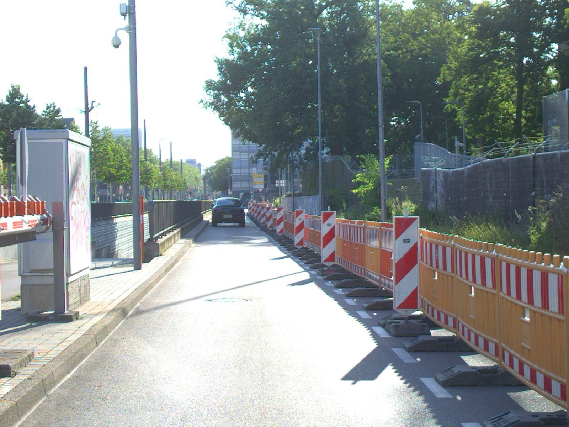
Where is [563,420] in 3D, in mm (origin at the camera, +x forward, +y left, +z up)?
(8485, -1940, -1429)

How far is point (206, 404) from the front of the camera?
9.13m

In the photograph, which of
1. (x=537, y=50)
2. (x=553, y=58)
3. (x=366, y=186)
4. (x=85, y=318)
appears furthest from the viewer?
(x=553, y=58)

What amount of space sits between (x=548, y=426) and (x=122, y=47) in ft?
57.0

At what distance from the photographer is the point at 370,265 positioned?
70.3ft

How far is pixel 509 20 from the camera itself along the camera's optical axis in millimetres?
66805

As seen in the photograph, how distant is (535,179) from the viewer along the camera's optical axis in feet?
88.7

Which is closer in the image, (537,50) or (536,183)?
(536,183)

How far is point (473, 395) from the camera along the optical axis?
961 cm

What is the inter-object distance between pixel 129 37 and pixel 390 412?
16254 mm

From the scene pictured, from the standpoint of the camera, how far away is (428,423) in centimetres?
852

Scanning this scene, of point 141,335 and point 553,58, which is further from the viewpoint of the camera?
point 553,58

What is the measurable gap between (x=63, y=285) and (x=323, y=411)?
6121 millimetres

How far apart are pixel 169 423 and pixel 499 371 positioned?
11.8 feet

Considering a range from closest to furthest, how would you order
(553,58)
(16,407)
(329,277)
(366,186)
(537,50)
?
(16,407)
(329,277)
(366,186)
(537,50)
(553,58)

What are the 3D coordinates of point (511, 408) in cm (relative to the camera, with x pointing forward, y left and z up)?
(904, -168, -143)

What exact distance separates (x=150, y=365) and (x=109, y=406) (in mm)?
2321

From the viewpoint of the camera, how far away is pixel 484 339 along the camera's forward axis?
426 inches

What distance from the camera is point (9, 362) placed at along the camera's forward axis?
387 inches

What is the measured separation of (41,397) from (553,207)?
59.8 ft

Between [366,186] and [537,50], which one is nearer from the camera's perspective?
[366,186]

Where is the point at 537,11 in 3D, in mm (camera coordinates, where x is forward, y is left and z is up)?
(67739, -14075, 11120)

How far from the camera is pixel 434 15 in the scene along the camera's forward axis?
79676mm
